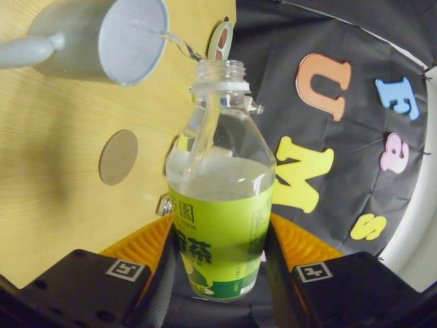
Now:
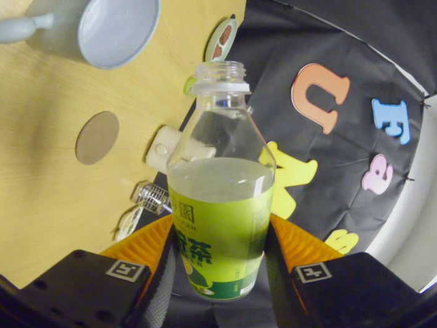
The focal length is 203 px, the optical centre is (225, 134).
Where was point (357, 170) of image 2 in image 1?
[373, 152]
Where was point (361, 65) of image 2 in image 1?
[358, 48]
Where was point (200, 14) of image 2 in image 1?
[196, 21]
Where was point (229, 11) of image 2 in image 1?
[222, 14]
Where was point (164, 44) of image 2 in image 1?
[167, 55]
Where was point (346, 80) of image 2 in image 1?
[347, 65]
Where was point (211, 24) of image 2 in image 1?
[208, 29]
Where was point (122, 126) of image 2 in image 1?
[140, 143]
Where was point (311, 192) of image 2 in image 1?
[332, 181]
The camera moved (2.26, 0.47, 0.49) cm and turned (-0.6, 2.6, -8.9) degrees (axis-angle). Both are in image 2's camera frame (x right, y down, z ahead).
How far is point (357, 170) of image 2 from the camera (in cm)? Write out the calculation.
In image 1: (373, 152)
Lens distortion: too large to triangulate
Depth ≈ 87.3 cm
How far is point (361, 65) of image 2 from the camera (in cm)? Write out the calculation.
In image 1: (358, 48)
Lens distortion: too large to triangulate
Depth ≈ 83.9 cm
